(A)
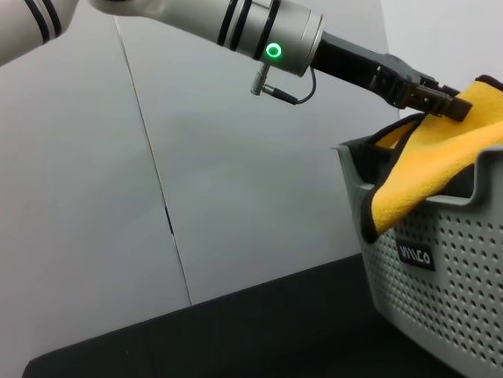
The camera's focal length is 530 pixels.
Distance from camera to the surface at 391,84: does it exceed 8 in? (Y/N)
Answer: Y
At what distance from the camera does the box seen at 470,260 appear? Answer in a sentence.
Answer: The scene depth at the box seen at 470,260 is 14.9 in.
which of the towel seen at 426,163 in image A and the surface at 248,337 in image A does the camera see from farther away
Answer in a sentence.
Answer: Ranking the towel seen at 426,163 in image A and the surface at 248,337 in image A by depth, the farther comes out as the surface at 248,337 in image A.
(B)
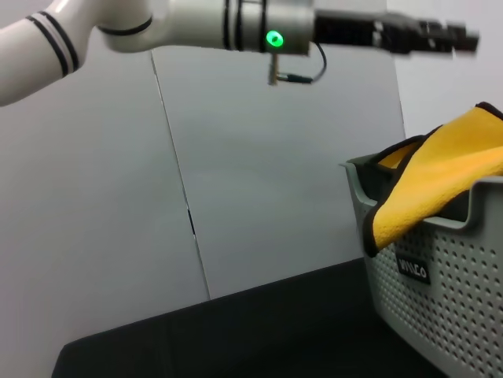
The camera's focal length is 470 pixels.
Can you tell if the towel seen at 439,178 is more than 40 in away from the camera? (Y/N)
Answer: N
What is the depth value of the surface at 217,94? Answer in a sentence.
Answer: From where the picture was taken, the surface at 217,94 is about 29.8 in away.
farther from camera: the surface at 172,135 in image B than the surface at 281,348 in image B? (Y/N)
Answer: Y
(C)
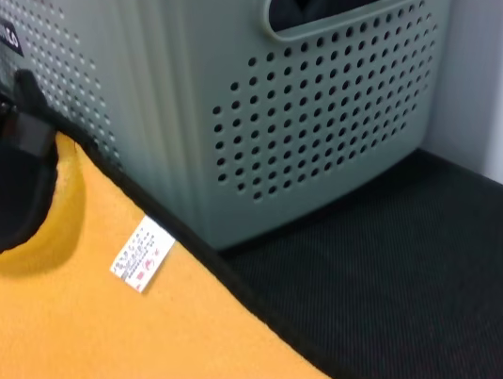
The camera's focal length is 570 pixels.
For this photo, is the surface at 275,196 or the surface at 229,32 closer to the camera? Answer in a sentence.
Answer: Checking the surface at 275,196 against the surface at 229,32, the one with less depth is the surface at 229,32.
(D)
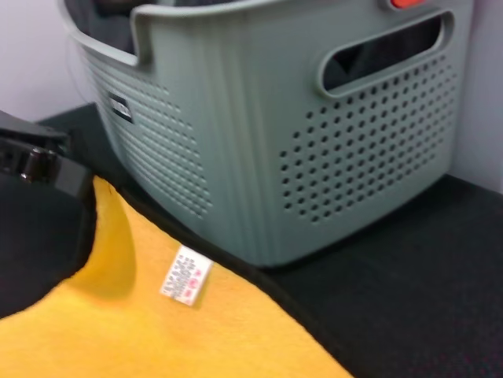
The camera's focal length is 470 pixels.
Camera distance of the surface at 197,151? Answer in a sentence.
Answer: The surface at 197,151 sits 13.3 in from the camera.
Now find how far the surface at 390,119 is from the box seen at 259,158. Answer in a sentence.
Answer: The box seen at 259,158 and the surface at 390,119 sit about 4.4 in from each other.
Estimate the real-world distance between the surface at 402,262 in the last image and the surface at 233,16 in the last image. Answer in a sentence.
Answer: A straight line from the surface at 402,262 in the last image to the surface at 233,16 in the last image would be 8.9 in long.
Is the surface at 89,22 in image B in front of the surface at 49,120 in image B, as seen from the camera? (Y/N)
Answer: Y
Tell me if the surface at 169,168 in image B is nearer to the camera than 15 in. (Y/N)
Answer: N
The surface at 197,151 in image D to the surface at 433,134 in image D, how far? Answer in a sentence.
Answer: The surface at 197,151 in image D and the surface at 433,134 in image D are 8.0 in apart.
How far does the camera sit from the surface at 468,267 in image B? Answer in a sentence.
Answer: The surface at 468,267 in image B appears at a camera distance of 14.0 in.
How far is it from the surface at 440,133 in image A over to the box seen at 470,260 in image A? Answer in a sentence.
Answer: The surface at 440,133 in image A and the box seen at 470,260 in image A are 5.0 in apart.
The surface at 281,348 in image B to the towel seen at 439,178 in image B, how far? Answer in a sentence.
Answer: The surface at 281,348 in image B and the towel seen at 439,178 in image B are 11.2 in apart.
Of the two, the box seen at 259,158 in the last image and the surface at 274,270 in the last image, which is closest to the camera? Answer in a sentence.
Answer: Looking at the box seen at 259,158 in the last image and the surface at 274,270 in the last image, the camera sits closer to the box seen at 259,158 in the last image.
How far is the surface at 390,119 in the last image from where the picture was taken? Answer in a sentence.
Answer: The depth of the surface at 390,119 in the last image is 14.1 in.
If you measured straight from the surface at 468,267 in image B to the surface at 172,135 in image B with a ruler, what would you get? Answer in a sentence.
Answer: The vector from the surface at 468,267 in image B to the surface at 172,135 in image B has a length of 20.0 in.
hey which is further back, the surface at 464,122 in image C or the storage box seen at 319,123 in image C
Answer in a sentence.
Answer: When the surface at 464,122 in image C and the storage box seen at 319,123 in image C are compared by camera distance, the farther is the surface at 464,122 in image C.
